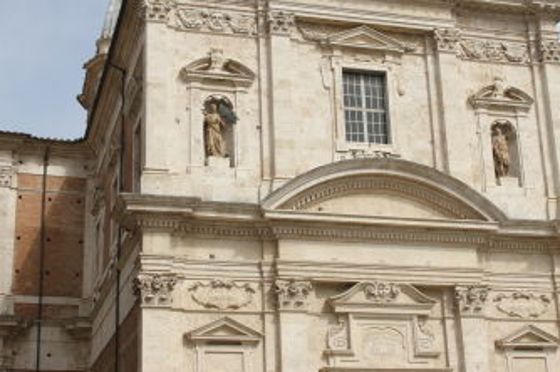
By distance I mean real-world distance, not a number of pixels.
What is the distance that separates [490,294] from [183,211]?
6233mm

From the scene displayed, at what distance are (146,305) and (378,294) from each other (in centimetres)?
431

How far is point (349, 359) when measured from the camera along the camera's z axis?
18867 millimetres

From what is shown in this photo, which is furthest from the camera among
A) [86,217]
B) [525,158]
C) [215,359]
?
[86,217]

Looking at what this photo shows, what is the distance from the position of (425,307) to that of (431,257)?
1.00m

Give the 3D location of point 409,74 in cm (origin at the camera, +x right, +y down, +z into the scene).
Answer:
(266, -228, 2143)

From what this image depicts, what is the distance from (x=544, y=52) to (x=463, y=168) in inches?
142

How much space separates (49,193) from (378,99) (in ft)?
33.7

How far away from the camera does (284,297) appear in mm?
18841

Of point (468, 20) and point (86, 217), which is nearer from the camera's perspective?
point (468, 20)

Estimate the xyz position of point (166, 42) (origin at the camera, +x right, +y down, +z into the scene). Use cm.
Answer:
(-215, -273, 2004)

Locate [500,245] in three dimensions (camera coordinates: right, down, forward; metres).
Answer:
(4.37, 1.18, 20.73)

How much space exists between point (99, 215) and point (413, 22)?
369 inches

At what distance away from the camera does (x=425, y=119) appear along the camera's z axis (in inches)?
833

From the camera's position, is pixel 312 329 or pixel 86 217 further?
pixel 86 217

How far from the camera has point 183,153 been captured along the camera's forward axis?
1943 centimetres

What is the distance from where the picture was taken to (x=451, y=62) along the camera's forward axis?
21.6 metres

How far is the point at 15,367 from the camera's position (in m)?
25.6

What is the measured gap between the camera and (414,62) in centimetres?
2157

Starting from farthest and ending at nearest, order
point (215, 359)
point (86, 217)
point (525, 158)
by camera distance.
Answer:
1. point (86, 217)
2. point (525, 158)
3. point (215, 359)

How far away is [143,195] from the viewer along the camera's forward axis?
1826 centimetres

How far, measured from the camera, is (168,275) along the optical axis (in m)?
18.3

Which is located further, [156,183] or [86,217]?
[86,217]
